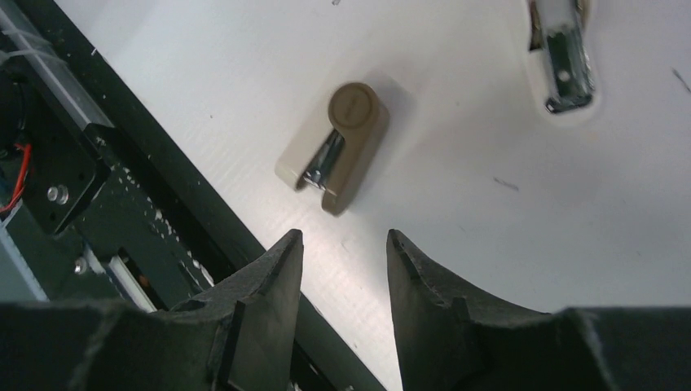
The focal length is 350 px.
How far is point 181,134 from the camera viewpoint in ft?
0.76

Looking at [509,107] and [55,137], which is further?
[55,137]

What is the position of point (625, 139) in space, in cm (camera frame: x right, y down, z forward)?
(12.6, -2.6, 15.7)

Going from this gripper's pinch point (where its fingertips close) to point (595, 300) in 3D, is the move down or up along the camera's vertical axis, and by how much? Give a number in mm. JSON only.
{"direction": "down", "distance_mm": 31}

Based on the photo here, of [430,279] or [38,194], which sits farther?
[38,194]

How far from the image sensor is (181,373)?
44 millimetres

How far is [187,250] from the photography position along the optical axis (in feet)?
0.74

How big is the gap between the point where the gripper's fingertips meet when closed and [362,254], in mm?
47

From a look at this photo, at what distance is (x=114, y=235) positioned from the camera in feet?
0.80

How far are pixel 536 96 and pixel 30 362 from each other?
0.632 ft

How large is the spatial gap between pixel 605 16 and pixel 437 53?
76 mm

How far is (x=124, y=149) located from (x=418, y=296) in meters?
0.25

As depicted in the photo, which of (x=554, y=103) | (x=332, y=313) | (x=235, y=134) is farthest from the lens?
(x=235, y=134)

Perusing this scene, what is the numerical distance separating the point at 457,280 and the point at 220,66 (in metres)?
0.20

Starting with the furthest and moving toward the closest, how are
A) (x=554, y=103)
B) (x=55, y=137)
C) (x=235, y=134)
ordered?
(x=55, y=137) > (x=235, y=134) > (x=554, y=103)

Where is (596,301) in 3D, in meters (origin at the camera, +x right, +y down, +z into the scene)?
(0.114, 0.049, 0.159)

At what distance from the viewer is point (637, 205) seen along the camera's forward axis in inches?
6.12

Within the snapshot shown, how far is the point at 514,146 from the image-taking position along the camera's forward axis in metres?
0.17

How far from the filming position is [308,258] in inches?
7.99

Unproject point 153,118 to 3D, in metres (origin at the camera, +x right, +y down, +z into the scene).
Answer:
(-0.136, -0.054, 0.243)

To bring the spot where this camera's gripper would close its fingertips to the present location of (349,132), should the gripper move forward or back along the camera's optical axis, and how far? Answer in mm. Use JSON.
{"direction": "forward", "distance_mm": 20}

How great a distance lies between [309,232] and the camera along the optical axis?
8.00 inches

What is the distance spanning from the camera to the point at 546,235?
166 mm

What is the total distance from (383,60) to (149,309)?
21.8 centimetres

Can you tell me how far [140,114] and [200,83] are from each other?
0.06m

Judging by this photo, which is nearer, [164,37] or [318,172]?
[318,172]

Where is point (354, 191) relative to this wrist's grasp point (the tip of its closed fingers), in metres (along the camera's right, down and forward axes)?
(0.005, -0.020, 0.039)
